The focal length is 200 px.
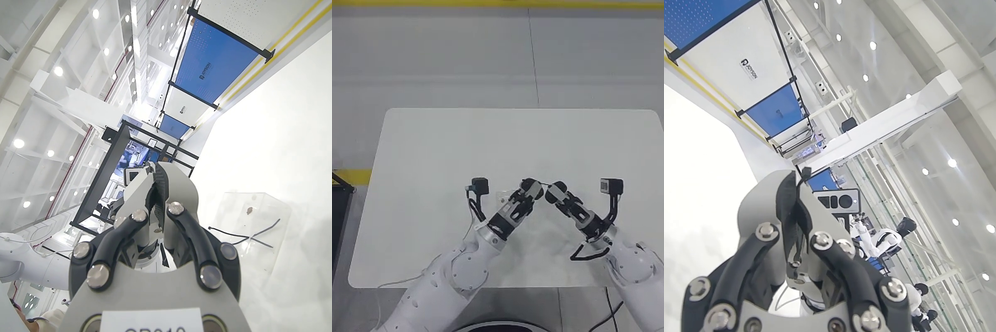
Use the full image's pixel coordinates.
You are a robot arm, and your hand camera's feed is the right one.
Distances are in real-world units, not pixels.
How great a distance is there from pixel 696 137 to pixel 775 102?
359.7 centimetres

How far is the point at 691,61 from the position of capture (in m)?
2.193

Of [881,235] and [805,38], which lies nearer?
[881,235]

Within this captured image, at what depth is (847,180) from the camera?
6.334m

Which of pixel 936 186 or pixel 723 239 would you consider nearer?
pixel 723 239

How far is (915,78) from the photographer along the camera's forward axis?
178.72 inches

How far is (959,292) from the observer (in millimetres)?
5158

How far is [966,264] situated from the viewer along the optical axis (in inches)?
209.34

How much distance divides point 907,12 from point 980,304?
21.963 ft

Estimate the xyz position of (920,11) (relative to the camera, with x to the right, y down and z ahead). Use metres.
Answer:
(1.601, -2.756, 3.941)

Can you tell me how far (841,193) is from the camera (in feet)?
0.879

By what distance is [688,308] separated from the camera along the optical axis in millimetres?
54

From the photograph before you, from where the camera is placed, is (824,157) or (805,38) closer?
(824,157)

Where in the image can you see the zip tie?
[806,172]

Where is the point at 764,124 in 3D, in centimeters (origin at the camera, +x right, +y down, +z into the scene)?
(-138.8, -90.4, 421.8)

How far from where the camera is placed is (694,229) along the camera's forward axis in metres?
0.257

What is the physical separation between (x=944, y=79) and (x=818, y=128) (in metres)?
2.989

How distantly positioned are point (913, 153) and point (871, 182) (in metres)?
1.350
